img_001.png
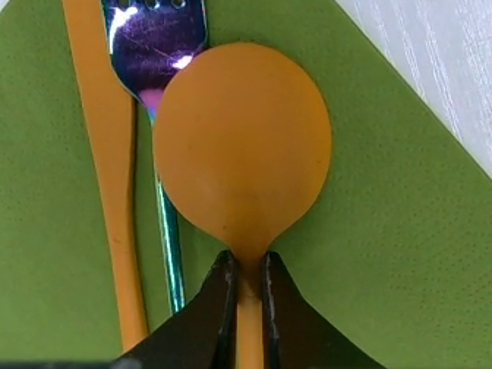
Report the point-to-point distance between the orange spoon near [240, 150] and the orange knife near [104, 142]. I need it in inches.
1.5
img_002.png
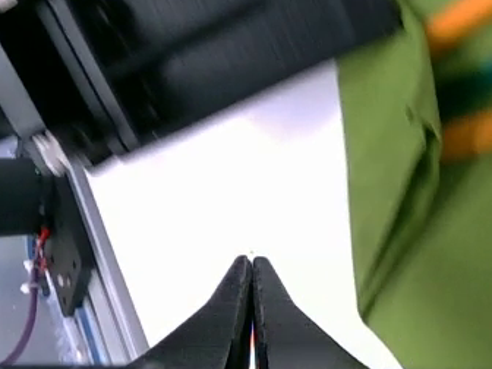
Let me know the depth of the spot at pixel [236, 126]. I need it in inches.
9.4
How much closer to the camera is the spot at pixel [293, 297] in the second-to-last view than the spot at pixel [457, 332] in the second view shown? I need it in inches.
1.2
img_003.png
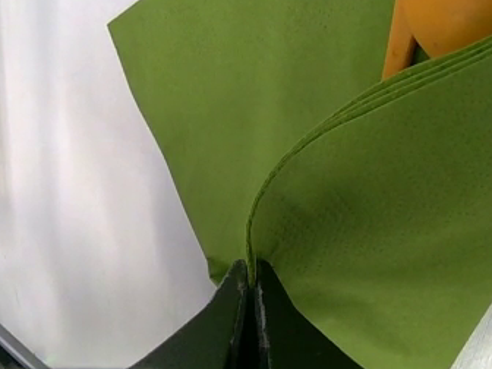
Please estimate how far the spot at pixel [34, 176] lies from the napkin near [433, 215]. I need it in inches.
9.6
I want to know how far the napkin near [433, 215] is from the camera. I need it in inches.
5.6
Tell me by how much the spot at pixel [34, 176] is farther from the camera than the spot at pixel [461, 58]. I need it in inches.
7.9
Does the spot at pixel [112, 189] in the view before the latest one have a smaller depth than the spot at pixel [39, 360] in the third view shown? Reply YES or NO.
YES
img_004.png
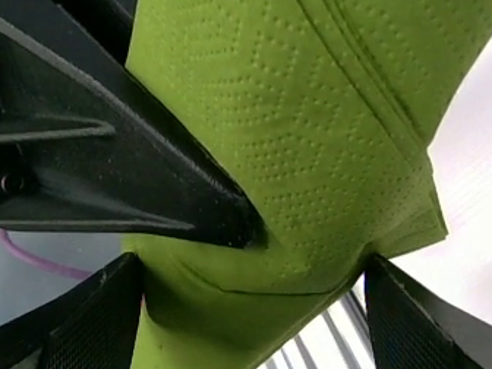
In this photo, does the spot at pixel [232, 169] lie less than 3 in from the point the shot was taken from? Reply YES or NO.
NO
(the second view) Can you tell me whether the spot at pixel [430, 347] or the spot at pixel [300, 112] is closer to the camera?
spot at pixel [430, 347]
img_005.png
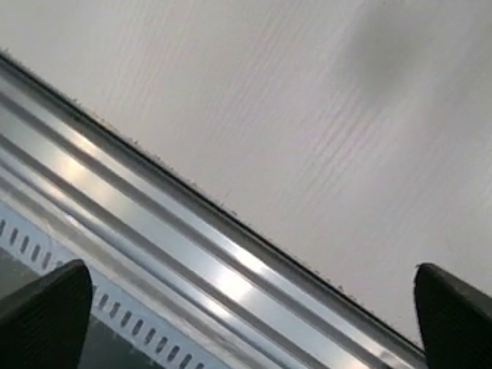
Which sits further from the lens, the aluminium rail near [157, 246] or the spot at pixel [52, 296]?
aluminium rail near [157, 246]
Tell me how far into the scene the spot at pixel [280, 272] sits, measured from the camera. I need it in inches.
14.8
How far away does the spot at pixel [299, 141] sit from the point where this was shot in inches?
13.6
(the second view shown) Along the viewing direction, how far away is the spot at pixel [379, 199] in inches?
6.2
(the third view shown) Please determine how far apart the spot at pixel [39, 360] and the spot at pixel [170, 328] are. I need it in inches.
7.9
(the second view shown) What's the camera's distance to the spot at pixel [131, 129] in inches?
6.5
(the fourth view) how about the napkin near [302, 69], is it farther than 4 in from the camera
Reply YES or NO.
NO
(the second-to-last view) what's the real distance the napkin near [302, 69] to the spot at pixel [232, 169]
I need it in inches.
1.1
